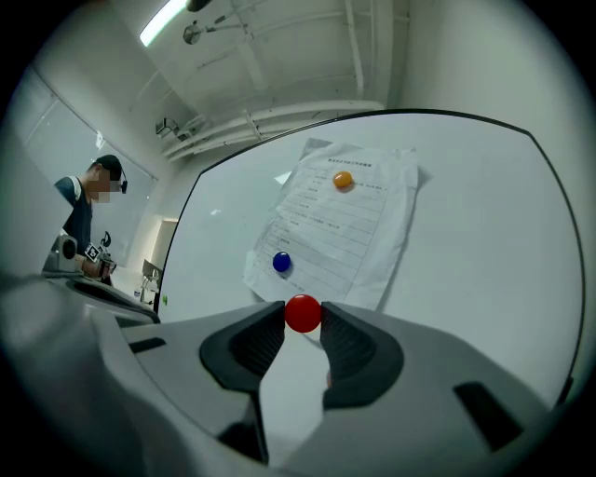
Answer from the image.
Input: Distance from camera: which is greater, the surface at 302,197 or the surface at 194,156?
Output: the surface at 194,156
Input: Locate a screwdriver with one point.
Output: I don't see the screwdriver anywhere in the frame.
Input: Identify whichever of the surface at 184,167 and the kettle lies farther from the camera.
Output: No kettle in view, so I can't say.
